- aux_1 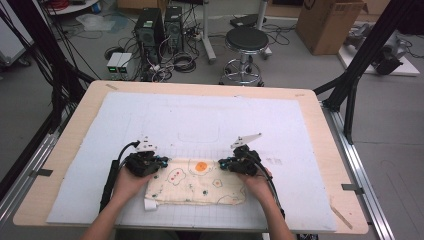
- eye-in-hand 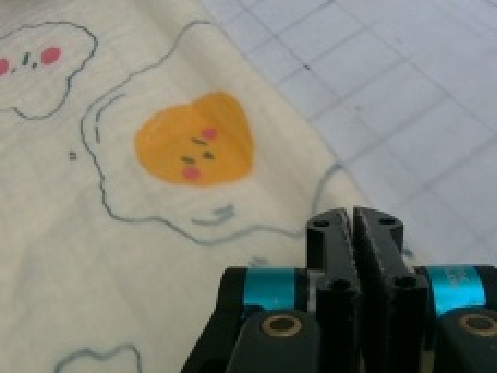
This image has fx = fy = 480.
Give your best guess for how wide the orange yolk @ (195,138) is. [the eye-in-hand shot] It measures about 3.3 cm.
